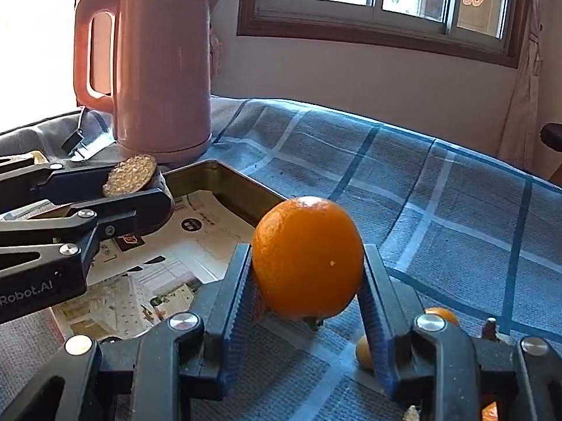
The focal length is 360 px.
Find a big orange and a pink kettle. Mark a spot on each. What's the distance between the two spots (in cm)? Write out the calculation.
Big orange: pixel (306, 245), depth ≈ 9.7 cm
Pink kettle: pixel (158, 101), depth ≈ 40.8 cm
Difference across the image ≈ 20.3 cm
Depth difference = 40.8 - 9.7 = 31.1 cm
Total distance = √(difference across the image² + depth difference²) = √(20.3² + 31.1²) = 37.1 cm
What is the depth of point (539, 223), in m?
0.33
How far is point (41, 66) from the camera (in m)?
0.90
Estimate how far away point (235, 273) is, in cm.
9.7
